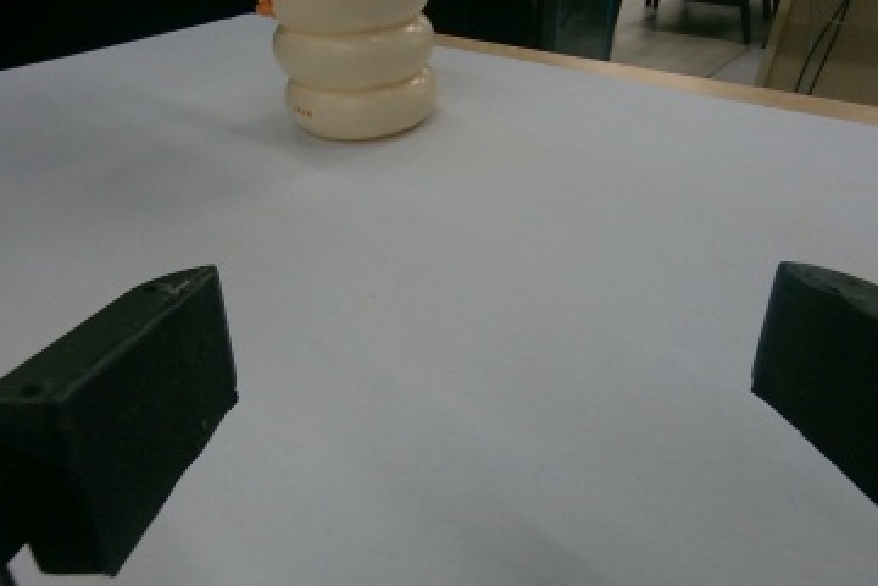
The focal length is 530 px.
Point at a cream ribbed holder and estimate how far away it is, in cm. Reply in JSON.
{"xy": [354, 45], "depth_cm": 30.4}
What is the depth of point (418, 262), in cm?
23.8
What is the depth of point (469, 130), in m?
0.35
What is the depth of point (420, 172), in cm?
30.7
